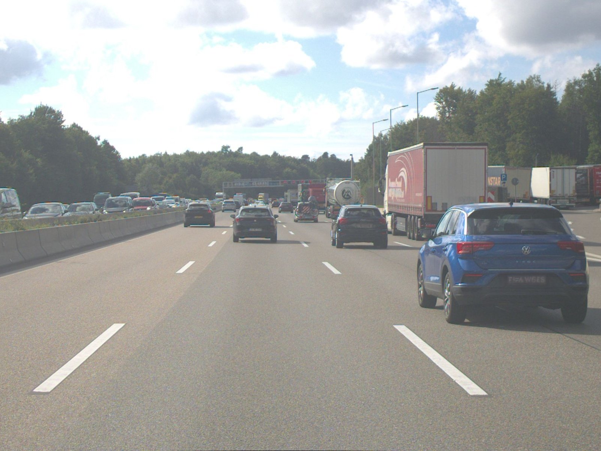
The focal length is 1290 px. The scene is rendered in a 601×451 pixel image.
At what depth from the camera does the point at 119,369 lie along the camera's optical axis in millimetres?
11859

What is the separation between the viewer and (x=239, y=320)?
1690cm

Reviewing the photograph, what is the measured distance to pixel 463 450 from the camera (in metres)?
8.04

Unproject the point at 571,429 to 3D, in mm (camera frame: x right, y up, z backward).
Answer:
(1869, -1394, -8905)

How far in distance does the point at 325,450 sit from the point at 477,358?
16.6 ft

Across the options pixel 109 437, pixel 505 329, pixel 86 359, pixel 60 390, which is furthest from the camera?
pixel 505 329

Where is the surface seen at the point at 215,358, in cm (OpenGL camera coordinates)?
(-84, -131, -1272)

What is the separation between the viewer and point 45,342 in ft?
46.4

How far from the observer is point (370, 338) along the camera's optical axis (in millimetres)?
14766

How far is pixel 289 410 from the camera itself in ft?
31.6

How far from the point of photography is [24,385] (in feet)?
35.5

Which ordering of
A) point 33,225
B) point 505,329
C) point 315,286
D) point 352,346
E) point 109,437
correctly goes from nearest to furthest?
point 109,437, point 352,346, point 505,329, point 315,286, point 33,225

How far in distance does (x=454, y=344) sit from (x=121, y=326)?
167 inches

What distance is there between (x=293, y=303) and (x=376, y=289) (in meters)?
3.84

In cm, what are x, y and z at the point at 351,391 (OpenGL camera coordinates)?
(42, -134, -1049)

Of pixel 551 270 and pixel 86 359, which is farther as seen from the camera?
pixel 551 270

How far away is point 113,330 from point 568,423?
7.42m

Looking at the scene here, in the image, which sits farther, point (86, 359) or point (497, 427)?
point (86, 359)

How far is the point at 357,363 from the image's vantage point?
1256 cm

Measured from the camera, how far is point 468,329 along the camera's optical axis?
1583cm

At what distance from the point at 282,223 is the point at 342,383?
37.9 m

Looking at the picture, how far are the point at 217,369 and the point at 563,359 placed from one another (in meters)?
3.49
